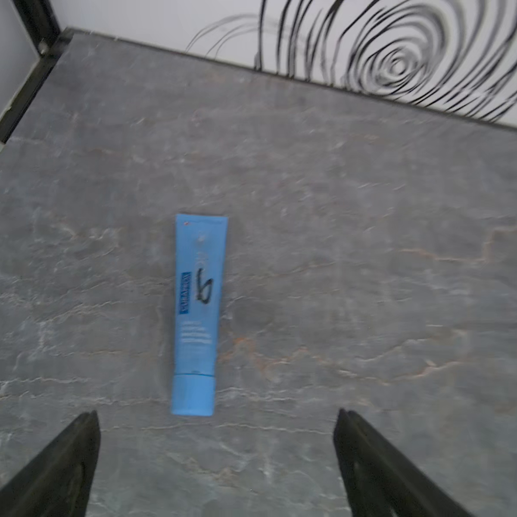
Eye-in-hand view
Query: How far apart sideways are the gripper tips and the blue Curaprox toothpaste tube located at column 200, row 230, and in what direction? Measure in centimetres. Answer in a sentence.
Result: The left/right displacement of the blue Curaprox toothpaste tube located at column 200, row 230 relative to the tool tip is 1.4cm left.
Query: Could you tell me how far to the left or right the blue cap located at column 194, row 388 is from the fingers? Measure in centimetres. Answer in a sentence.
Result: Seen from the wrist camera, the blue cap located at column 194, row 388 is offset from the fingertips by 1.4cm left.
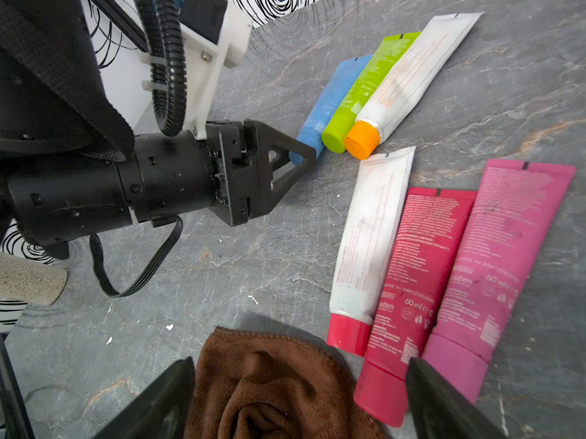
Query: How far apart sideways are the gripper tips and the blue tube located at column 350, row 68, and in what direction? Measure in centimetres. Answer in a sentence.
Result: The left/right displacement of the blue tube located at column 350, row 68 relative to the tool tip is 5.3cm right.
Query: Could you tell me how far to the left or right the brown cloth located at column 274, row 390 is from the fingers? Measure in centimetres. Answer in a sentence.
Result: Seen from the wrist camera, the brown cloth located at column 274, row 390 is offset from the fingertips by 2.0cm left.
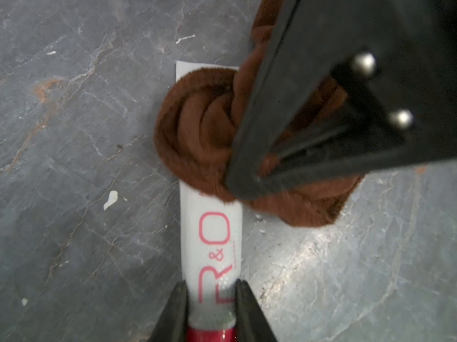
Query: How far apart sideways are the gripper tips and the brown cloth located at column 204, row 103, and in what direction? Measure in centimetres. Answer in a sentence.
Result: The left/right displacement of the brown cloth located at column 204, row 103 relative to the tool tip is 0.3cm left.
